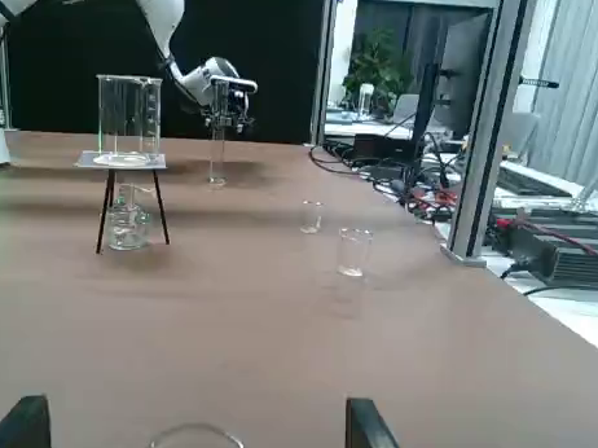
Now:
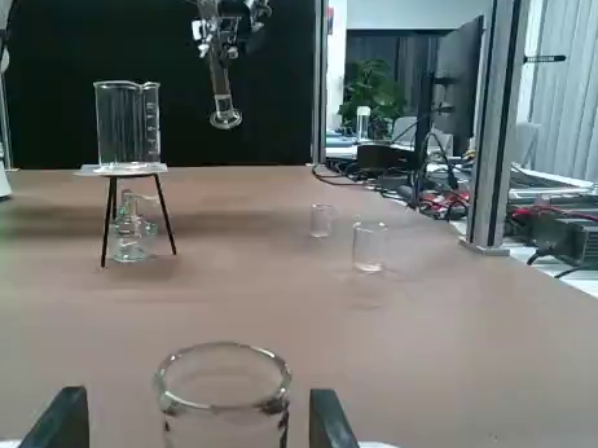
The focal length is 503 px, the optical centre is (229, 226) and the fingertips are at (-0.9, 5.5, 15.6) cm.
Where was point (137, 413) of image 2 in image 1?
[117, 417]
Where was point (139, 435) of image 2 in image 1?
[115, 439]
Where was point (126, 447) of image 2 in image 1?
out of view
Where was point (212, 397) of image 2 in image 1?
out of view
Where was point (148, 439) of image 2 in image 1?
[124, 444]
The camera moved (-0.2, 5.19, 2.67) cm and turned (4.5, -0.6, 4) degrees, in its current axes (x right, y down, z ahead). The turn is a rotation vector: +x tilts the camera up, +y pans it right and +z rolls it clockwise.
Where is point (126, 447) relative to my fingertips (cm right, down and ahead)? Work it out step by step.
In image 1: out of view, so can't triangulate
Estimated depth ~ 32.1 cm
Right of the camera ~ -6.7 cm
Down from the camera ~ 14.2 cm
From the fingertips = (right, down, depth) - fingertips = (-6.7, 14.2, 32.1) - (-0.9, 5.5, 15.6) = (-5.8, 8.7, 16.5) cm
Between the fingers? no
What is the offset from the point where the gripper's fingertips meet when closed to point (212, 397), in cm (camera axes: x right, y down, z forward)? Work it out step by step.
In image 1: out of view, so can't triangulate
Estimated depth ~ 11.4 cm
Right of the camera = (x - centre x) * depth / focal length = (212 - 229) * 11.4 / 503 = -0.4 cm
Down from the camera = (y - centre y) * depth / focal length = (397 - 226) * 11.4 / 503 = 3.9 cm
From the fingertips = (right, down, depth) - fingertips = (-0.4, 3.9, 11.4) - (-0.9, 5.5, 15.6) = (0.5, -1.6, -4.2) cm
Between the fingers? no
